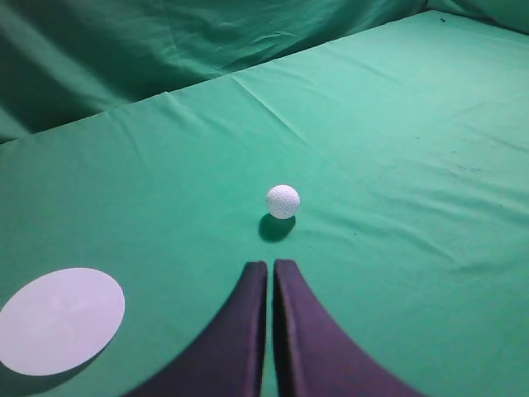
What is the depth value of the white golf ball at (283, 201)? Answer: 0.446 m.
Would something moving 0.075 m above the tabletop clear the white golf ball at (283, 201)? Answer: Yes.
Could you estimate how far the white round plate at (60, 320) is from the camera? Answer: 0.392 m.
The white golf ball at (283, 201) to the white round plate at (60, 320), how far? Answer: 0.249 m.
